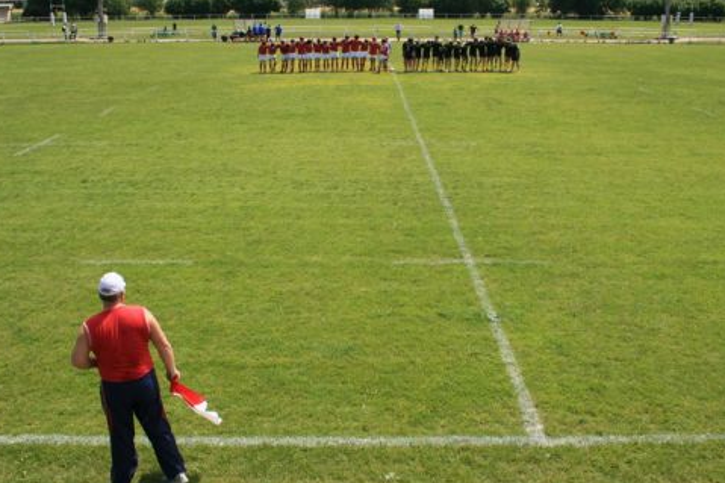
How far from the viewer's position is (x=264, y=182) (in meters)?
13.0

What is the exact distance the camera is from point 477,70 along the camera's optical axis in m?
31.0

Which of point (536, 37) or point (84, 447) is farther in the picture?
point (536, 37)

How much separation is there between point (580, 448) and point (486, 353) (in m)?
1.63

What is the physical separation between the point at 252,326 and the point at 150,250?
2834mm

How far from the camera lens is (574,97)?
23.4 meters

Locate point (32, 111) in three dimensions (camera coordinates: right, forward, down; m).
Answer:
(-9.53, 21.08, -3.76)

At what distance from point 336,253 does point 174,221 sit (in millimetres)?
2836

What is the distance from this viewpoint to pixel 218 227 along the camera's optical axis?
10631 millimetres

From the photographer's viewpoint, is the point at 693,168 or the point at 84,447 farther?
the point at 693,168

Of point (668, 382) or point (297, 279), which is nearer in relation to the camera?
point (668, 382)

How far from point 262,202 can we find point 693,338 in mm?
6964

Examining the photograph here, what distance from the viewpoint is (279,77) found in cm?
2867

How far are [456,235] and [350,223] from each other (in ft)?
5.29

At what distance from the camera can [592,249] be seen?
9753mm

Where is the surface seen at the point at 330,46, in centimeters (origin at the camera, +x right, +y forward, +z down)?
(-134, 3078, -823)

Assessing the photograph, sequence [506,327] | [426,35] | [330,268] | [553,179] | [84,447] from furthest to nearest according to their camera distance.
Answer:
1. [426,35]
2. [553,179]
3. [330,268]
4. [506,327]
5. [84,447]

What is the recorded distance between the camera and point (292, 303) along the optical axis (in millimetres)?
8077

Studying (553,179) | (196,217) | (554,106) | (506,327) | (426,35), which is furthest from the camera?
(426,35)

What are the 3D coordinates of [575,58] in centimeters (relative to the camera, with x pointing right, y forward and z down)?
(1125, 3854, -966)

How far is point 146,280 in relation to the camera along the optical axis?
28.4ft

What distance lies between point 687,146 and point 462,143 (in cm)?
498

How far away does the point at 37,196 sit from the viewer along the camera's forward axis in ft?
40.5
